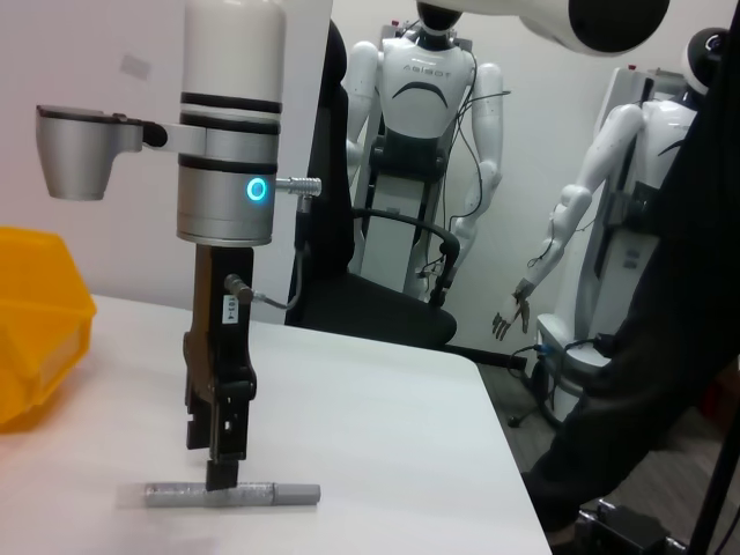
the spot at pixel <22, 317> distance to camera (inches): 23
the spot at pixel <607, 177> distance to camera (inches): 98
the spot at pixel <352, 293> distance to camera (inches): 82
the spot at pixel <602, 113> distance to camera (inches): 102
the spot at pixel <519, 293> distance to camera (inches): 104
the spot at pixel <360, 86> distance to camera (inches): 94
